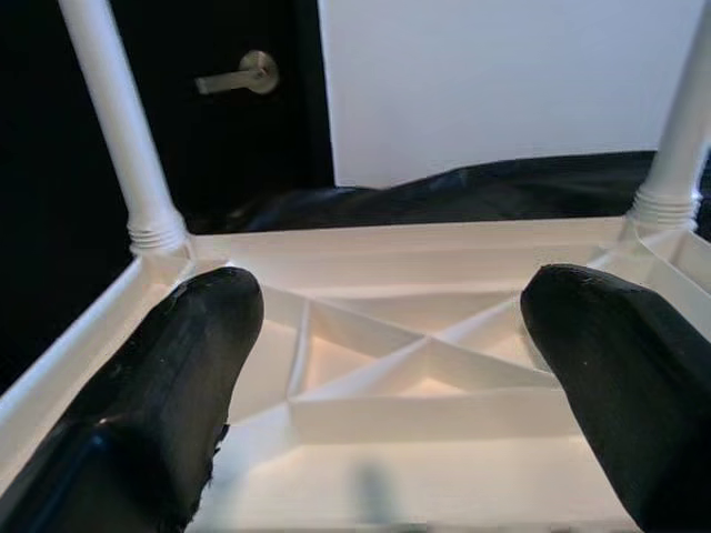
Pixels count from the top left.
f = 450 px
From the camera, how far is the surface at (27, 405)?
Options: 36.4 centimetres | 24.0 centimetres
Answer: 24.0 centimetres
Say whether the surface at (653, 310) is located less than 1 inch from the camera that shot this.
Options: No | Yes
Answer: No
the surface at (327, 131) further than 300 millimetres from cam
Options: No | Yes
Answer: Yes
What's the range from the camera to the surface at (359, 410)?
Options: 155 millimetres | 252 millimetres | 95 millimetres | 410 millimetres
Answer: 252 millimetres
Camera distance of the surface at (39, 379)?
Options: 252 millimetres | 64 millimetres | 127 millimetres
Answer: 252 millimetres
